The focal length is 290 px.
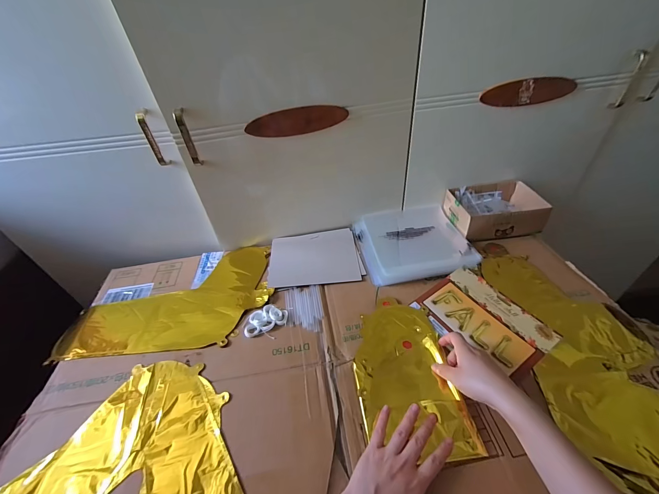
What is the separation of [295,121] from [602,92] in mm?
653

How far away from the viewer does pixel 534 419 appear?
1.089 feet

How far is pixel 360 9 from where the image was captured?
624 millimetres

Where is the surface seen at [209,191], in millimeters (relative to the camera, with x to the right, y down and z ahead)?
(-253, -117, 616)

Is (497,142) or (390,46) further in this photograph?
(497,142)

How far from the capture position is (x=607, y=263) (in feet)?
3.740

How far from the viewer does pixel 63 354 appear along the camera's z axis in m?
0.548

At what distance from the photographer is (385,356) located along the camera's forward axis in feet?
1.570

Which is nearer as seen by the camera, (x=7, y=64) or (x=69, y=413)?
(x=69, y=413)

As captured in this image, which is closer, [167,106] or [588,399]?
[588,399]

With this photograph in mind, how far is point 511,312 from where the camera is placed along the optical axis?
1.705ft

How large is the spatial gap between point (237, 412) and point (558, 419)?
45.3cm

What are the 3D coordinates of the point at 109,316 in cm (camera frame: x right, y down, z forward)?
(-45.4, 14.3, 60.4)

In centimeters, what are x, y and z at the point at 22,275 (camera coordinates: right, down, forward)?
(-76.3, 7.1, 72.8)

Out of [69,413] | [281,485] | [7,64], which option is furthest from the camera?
[7,64]

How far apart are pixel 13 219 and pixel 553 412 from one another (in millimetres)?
1162

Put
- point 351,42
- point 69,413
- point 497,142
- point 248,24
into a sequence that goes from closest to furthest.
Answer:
point 69,413, point 248,24, point 351,42, point 497,142

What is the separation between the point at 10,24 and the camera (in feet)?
3.049

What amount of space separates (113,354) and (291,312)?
331mm

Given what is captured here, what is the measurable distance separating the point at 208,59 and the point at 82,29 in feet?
3.538

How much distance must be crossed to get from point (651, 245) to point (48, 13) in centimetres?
225.7

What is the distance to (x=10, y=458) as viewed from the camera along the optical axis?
1.398 ft

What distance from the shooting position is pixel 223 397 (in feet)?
1.485
